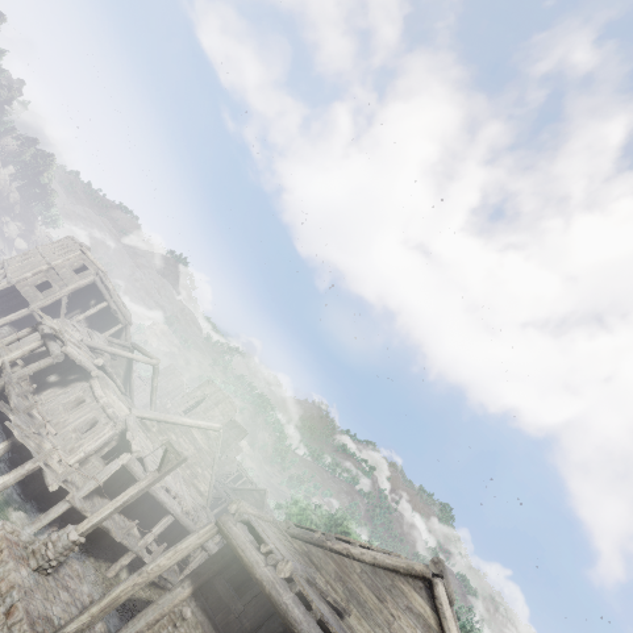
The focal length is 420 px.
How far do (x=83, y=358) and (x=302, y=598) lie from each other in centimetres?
1639

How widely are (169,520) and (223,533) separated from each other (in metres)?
10.2

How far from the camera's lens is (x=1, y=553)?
10557 millimetres

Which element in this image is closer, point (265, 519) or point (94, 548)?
point (265, 519)

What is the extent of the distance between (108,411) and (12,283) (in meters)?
18.1

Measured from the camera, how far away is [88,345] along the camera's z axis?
26.0 metres

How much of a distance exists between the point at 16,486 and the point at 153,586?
8.35 meters

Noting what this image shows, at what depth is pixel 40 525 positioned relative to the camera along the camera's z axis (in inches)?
594

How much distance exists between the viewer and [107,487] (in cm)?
1901

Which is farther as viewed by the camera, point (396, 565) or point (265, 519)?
point (265, 519)

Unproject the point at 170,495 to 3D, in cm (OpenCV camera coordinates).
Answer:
(-685, 845, 1913)

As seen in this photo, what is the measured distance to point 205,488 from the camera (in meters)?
23.5

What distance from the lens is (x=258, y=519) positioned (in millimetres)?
12224

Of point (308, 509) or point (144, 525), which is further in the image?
point (308, 509)

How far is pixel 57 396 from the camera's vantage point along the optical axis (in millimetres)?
21387

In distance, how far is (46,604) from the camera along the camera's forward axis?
34.4ft

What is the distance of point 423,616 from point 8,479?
14.0 meters

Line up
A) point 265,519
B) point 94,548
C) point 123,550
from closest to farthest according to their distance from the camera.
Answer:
point 265,519 → point 94,548 → point 123,550

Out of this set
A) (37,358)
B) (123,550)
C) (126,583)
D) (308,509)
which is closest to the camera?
(126,583)

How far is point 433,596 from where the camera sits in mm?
10790

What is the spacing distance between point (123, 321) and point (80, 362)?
15.8 m

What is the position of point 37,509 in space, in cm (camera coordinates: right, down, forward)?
(-1135, 793, 1660)

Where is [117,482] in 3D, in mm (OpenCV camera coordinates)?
(-9376, 7895, 19333)
